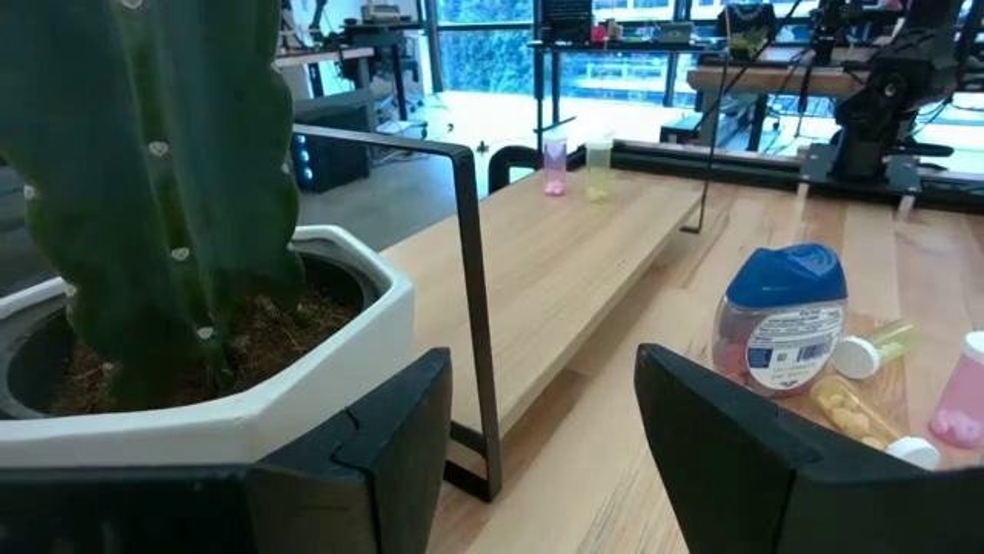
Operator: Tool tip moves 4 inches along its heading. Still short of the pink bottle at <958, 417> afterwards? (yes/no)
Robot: yes
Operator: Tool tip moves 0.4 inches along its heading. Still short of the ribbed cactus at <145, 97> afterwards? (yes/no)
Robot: yes
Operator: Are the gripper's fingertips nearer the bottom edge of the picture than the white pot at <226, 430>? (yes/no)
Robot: no
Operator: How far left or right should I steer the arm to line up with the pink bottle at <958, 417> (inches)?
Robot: 9.7 right
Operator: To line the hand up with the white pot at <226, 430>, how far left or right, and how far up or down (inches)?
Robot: 2.9 left; 0.7 down
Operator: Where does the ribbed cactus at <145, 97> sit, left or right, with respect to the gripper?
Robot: left
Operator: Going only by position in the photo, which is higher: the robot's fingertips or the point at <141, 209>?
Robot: the point at <141, 209>
